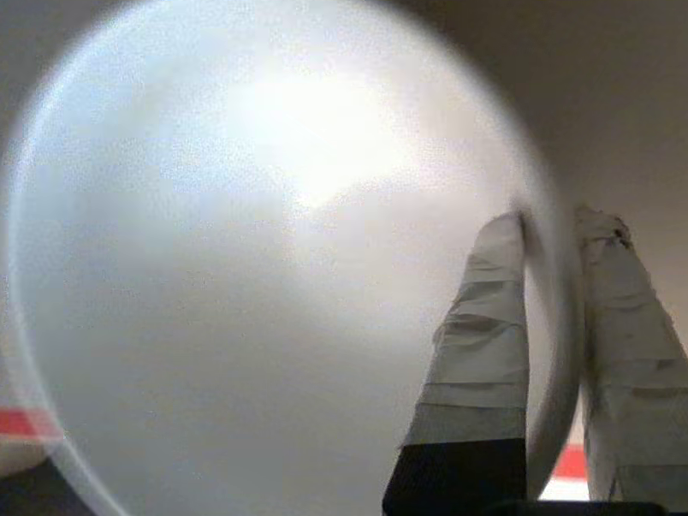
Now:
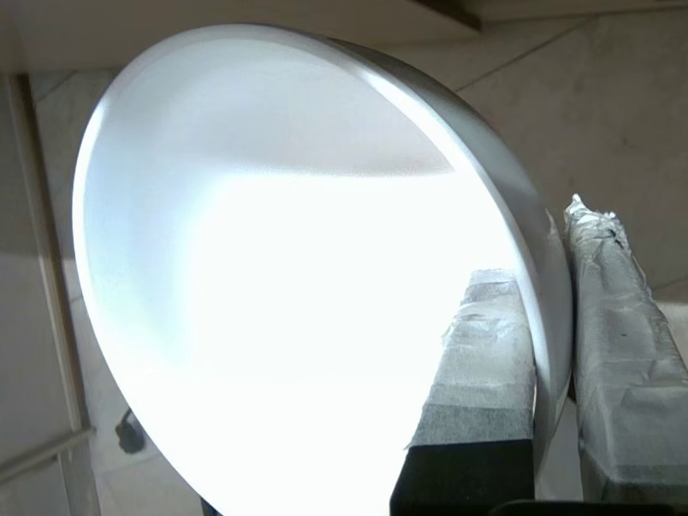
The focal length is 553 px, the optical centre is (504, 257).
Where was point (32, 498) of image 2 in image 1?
out of view
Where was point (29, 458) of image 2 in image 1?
out of view
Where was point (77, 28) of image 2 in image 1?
out of view
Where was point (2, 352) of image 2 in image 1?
out of view
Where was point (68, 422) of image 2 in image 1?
out of view
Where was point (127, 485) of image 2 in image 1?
out of view
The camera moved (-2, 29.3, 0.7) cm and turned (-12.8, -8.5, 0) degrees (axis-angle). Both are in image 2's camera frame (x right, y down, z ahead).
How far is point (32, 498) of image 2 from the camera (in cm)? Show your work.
Match in image 1: out of view, so can't triangulate
Estimated depth ≈ 104.6 cm
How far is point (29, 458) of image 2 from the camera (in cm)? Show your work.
Match in image 1: out of view, so can't triangulate
Estimated depth ≈ 102.4 cm
